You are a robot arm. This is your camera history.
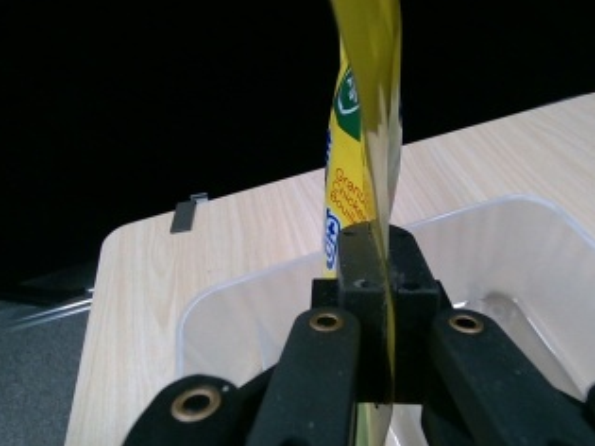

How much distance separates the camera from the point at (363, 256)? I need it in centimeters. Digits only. 8.9
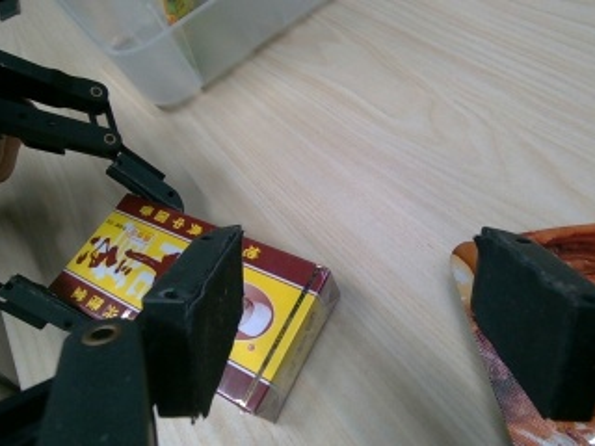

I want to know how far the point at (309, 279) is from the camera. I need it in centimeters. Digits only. 15.7
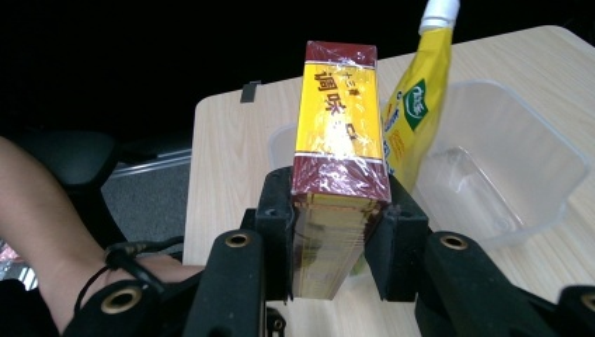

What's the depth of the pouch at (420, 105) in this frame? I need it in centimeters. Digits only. 18.3
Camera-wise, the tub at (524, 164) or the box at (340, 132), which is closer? box
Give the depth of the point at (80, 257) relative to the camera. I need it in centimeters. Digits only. 24.2
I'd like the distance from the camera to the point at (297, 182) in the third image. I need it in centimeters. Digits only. 7.5
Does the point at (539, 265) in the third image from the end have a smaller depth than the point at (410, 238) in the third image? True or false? false
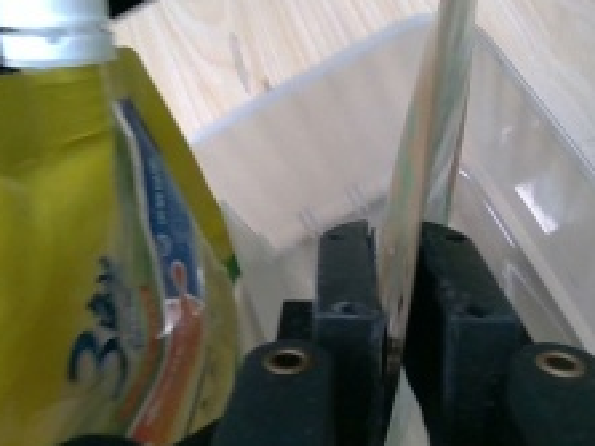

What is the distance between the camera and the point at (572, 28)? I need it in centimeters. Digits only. 28.6
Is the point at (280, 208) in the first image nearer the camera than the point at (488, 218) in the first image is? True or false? false
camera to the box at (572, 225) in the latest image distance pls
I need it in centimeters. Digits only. 19.2
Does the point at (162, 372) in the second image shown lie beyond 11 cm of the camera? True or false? false
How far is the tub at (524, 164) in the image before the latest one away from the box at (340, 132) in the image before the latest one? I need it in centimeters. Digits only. 28.4
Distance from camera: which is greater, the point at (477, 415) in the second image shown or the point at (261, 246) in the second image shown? point at (261, 246) in the second image shown
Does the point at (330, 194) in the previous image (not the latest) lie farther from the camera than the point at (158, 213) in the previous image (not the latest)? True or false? false
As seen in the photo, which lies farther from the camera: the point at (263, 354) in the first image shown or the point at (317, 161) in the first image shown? point at (317, 161) in the first image shown
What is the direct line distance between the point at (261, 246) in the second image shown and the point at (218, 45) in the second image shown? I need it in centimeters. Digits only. 16.0
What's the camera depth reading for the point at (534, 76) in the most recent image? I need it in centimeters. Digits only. 28.3
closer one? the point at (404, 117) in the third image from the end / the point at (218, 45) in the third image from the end point at (404, 117) in the third image from the end
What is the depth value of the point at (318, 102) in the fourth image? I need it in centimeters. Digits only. 22.4
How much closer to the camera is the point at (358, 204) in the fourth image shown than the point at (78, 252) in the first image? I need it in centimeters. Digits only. 81.4
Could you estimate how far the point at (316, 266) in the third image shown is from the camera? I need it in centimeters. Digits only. 10.9
